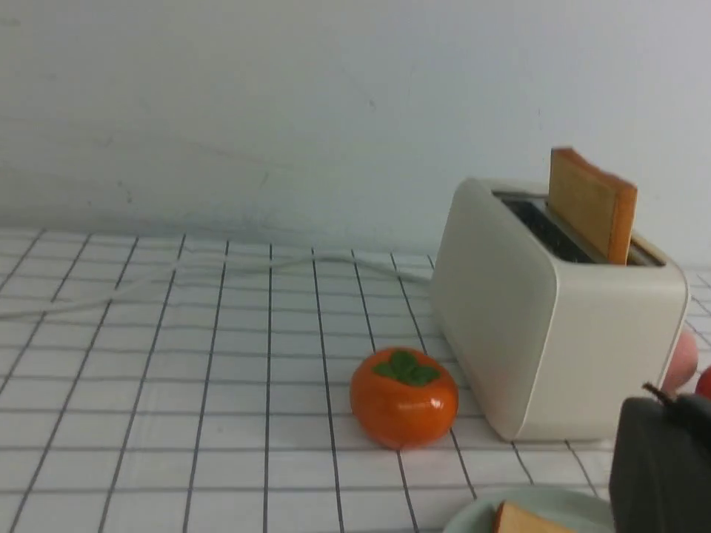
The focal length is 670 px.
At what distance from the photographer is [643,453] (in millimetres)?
96

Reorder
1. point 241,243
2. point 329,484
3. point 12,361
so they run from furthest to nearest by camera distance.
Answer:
point 241,243 → point 12,361 → point 329,484

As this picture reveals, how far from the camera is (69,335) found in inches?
23.16

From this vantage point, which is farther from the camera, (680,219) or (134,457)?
(680,219)

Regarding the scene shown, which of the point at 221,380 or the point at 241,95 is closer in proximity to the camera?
the point at 221,380

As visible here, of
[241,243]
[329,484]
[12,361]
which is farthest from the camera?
[241,243]

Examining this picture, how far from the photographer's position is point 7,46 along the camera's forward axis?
2.296ft

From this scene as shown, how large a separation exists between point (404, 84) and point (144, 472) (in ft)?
1.616

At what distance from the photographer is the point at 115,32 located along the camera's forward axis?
0.703m

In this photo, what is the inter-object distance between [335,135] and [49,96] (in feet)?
0.981

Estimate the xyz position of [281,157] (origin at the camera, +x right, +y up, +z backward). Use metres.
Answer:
(-0.084, 0.126, -0.780)

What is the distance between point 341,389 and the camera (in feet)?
1.859

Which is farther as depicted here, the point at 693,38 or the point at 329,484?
the point at 693,38

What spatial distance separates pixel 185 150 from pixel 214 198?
0.063 meters

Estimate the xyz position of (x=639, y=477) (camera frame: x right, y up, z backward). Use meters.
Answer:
(0.042, -0.032, -0.097)

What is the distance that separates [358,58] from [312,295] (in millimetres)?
263

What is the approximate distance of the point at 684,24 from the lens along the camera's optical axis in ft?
2.447

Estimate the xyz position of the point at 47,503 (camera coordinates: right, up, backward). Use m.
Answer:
(-0.187, -0.145, -0.422)

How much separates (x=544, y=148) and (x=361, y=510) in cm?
52.2

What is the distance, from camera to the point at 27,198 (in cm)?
77.7

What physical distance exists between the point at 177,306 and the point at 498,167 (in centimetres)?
41.0

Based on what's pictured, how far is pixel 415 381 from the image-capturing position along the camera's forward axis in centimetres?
48.6

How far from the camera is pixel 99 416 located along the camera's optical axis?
499 mm
